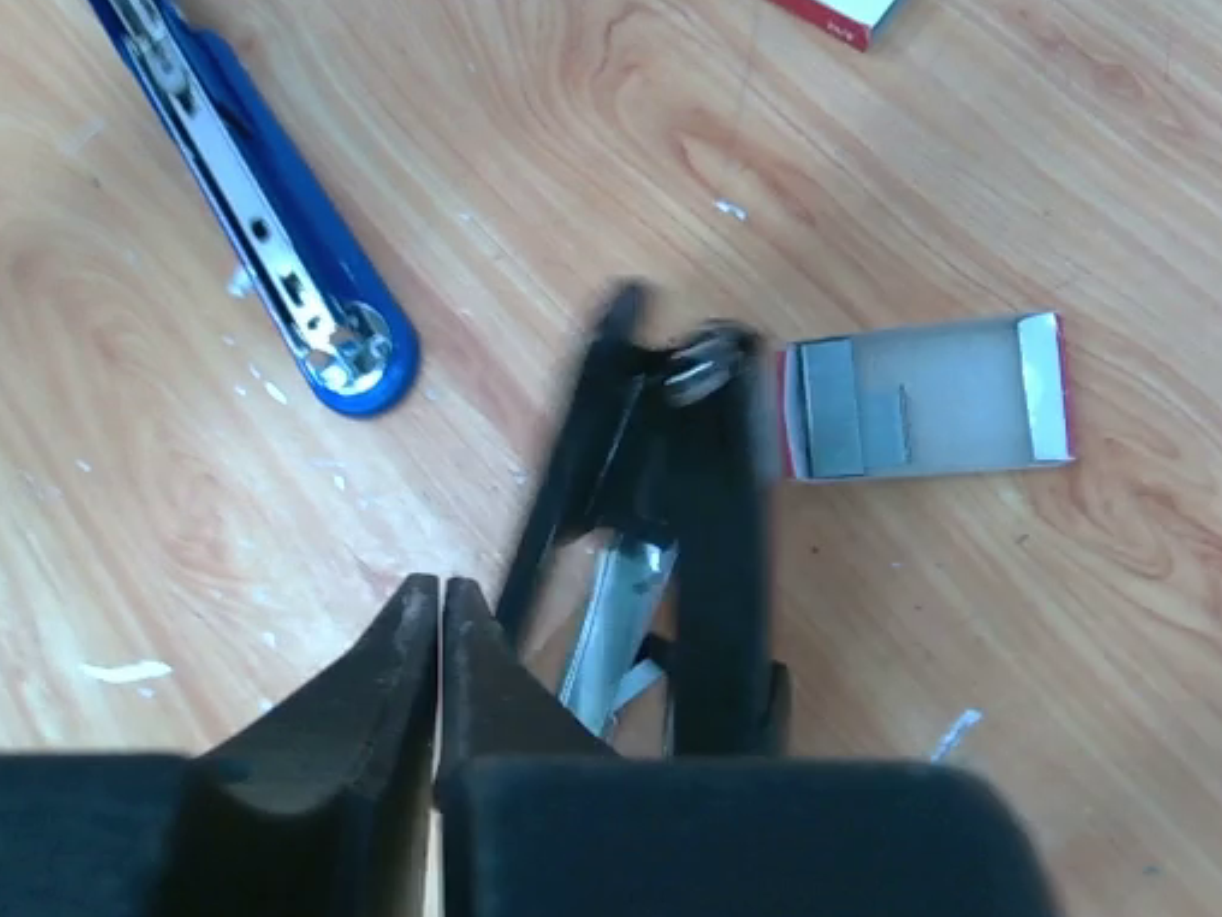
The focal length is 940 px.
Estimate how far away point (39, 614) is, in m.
0.33
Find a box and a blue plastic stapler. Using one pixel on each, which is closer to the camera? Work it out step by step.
Box: at (956, 395), depth ≈ 24.1 cm
Blue plastic stapler: at (347, 330), depth ≈ 27.9 cm
Comparison: 24.1 < 27.9
Answer: box
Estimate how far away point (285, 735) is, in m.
0.08
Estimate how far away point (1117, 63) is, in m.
0.24
